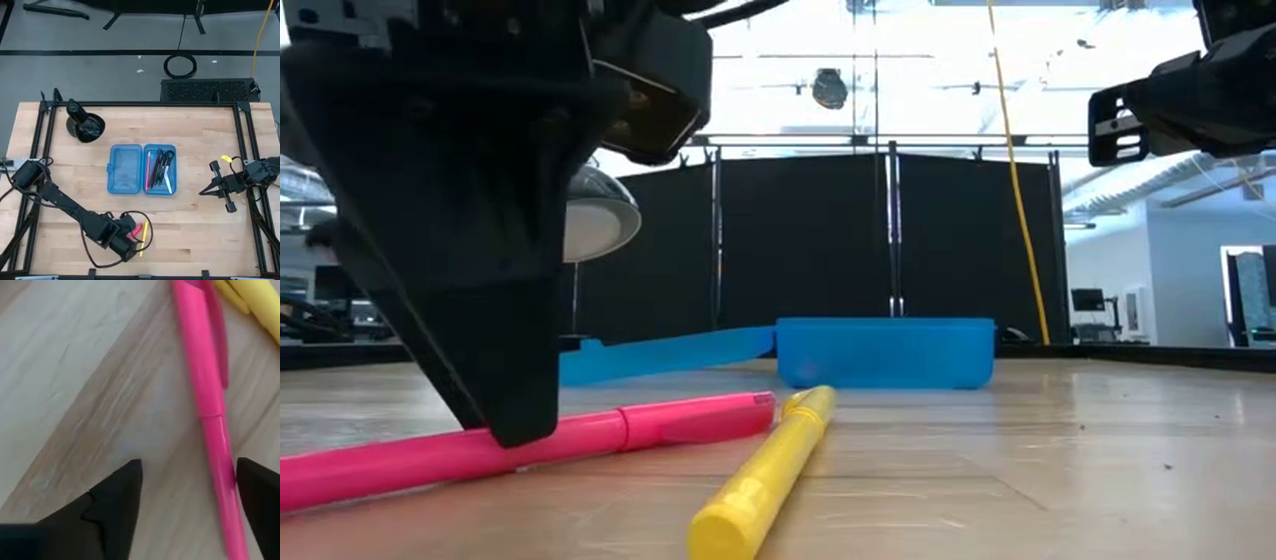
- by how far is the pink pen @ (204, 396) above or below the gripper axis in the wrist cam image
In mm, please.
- up: 31 millimeters
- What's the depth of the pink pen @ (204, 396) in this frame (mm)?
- 101 millimeters
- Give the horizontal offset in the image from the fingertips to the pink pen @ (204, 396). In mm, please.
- right: 6 millimeters
